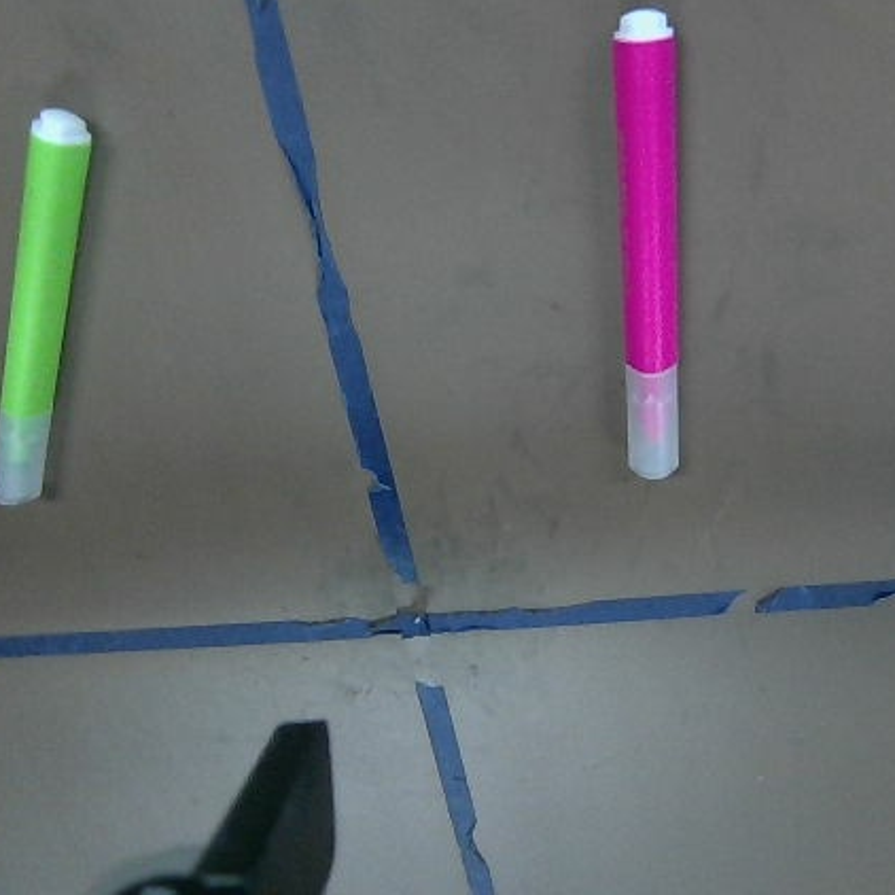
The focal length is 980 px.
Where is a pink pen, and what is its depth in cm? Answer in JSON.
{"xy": [645, 45], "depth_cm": 24.7}
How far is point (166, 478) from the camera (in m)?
0.328
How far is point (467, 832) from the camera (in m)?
0.391
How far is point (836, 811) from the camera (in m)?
0.370
